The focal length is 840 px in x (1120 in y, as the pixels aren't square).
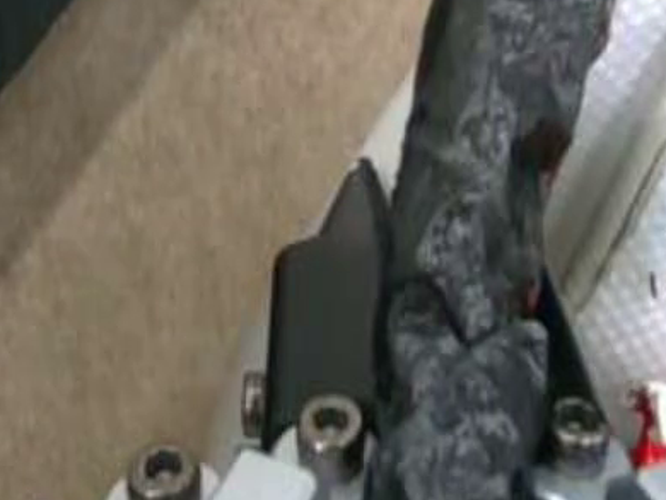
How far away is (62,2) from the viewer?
31.5 cm

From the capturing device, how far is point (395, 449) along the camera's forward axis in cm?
9.5

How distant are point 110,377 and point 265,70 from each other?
21.4 centimetres

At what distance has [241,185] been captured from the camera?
56.5cm

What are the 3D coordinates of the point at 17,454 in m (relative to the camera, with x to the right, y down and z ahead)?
(-0.169, 0.082, 0.446)

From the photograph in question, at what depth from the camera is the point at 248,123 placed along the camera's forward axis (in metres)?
0.59

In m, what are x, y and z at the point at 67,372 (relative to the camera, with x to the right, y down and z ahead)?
(-0.150, 0.052, 0.473)

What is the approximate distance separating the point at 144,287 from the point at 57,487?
0.10 m

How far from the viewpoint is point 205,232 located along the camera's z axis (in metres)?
0.54

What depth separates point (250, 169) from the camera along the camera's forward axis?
572 mm

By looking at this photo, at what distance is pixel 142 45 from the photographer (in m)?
0.58

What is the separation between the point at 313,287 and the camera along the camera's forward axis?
4.77 inches

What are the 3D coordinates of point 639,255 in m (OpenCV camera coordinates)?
(0.068, 0.001, 0.188)

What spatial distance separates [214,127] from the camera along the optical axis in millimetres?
574

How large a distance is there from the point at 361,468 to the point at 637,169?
108 millimetres
